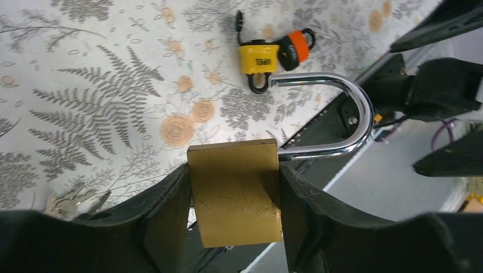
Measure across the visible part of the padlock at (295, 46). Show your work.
Actual size ≈ 4.2 cm
Edges: (288, 34), (304, 59)
Apparent size = √((304 − 288)² + (59 − 34)²) = 30 px
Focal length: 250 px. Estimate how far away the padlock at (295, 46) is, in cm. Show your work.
Depth = focal length × actual size / apparent size = 250 × 4.2 / 30 = 35.0 cm
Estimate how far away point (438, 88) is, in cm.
34.1
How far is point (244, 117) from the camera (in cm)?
34.0
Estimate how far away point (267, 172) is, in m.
0.135
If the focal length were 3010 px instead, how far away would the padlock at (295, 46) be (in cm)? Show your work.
Depth = focal length × actual size / apparent size = 3010 × 4.2 / 30 = 421.4 cm
